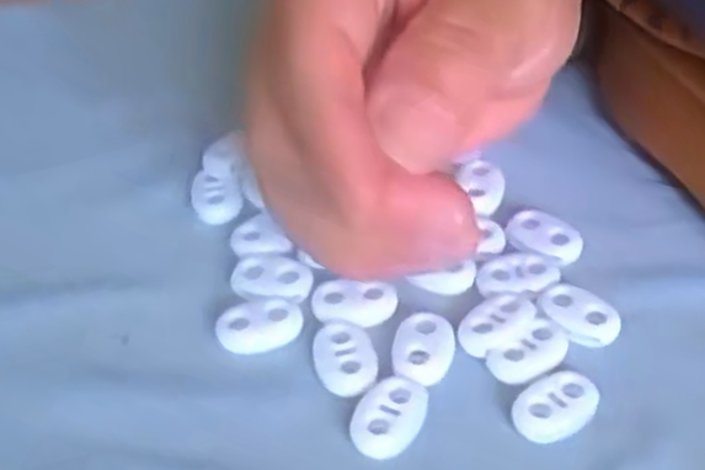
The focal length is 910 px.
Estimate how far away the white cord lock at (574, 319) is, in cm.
23.3
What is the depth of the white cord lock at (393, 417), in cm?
21.3
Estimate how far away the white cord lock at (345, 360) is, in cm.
22.3
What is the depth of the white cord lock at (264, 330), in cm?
23.3
